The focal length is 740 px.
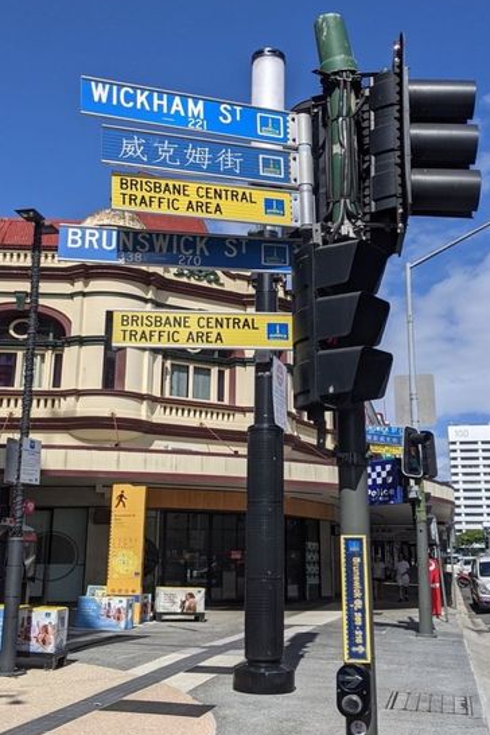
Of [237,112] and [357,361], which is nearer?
[357,361]

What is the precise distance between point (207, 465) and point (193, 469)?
1.52 feet

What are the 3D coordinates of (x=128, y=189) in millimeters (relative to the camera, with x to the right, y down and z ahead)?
(-831, -1273, 5305)

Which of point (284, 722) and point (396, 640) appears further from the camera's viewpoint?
point (396, 640)

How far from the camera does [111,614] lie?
53.1 ft

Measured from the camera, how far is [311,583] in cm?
2648

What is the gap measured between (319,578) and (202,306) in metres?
11.1

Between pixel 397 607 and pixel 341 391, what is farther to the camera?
pixel 397 607

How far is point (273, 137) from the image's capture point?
213 inches

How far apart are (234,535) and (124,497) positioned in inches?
249

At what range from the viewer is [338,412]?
4.15 meters

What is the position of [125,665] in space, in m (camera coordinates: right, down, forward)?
(-1.79, 4.48, 11.04)

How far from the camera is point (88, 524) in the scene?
75.0 feet

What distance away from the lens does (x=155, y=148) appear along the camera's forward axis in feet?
18.0

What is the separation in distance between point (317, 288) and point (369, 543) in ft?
4.60

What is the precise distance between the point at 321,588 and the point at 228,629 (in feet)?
37.6

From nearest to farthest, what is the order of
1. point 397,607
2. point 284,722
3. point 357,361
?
point 357,361 < point 284,722 < point 397,607

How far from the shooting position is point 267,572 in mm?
9442

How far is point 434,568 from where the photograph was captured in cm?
1801

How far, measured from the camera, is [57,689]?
9.10 meters

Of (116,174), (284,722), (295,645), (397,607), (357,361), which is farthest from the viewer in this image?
(397,607)

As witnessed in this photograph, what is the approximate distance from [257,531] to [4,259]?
1661 centimetres

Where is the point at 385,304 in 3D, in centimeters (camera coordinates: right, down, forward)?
(78, -35, 408)
